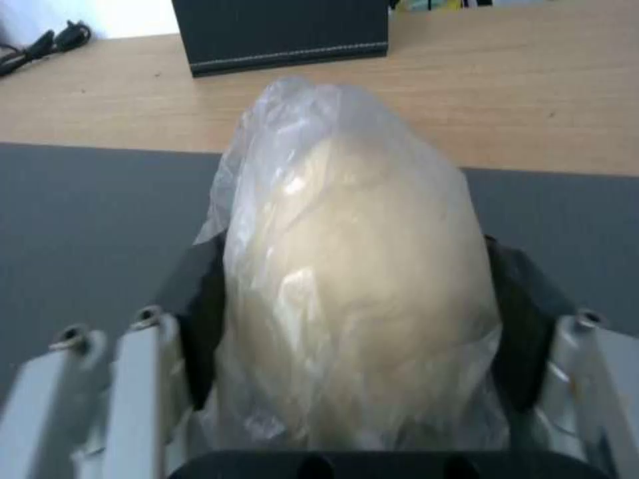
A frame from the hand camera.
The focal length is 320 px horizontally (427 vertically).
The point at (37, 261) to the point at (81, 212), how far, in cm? It comes to 3.5cm.
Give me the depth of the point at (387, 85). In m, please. It's about 0.271m away.
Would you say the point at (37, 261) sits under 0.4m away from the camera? yes
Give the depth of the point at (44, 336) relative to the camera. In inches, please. Looks like 6.1in.
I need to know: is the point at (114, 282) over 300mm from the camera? no
